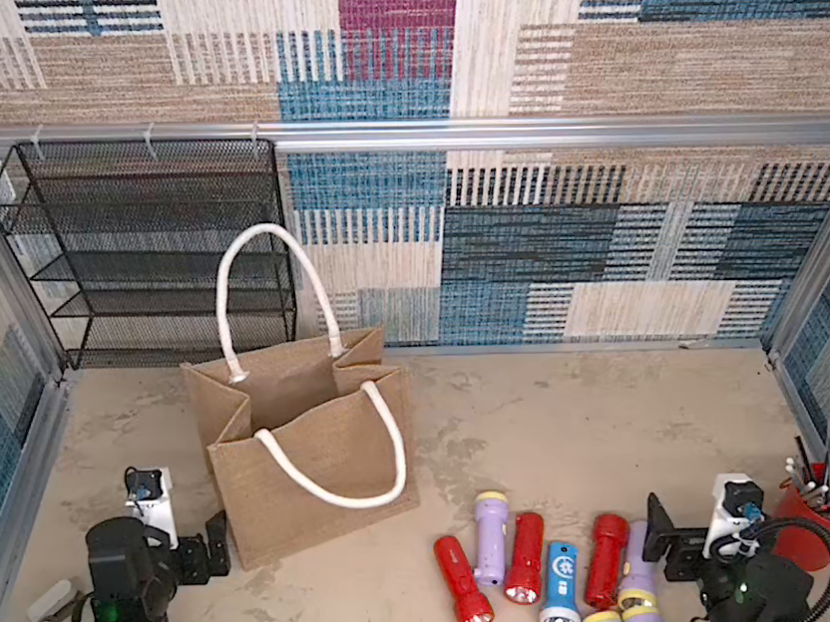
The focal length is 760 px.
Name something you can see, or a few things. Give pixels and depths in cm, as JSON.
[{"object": "blue flashlight", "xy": [561, 618], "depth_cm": 91.0}, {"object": "red flashlight", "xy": [523, 586], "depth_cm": 94.4}]
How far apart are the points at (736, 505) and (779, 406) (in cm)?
47.4
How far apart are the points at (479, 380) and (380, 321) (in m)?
0.189
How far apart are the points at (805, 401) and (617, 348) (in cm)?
30.4
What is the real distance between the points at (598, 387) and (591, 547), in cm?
30.4
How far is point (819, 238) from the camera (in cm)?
110.6
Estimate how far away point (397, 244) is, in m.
1.120
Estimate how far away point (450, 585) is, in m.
0.949
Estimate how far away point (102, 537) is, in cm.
74.9
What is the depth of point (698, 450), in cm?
111.7
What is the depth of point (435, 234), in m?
1.107
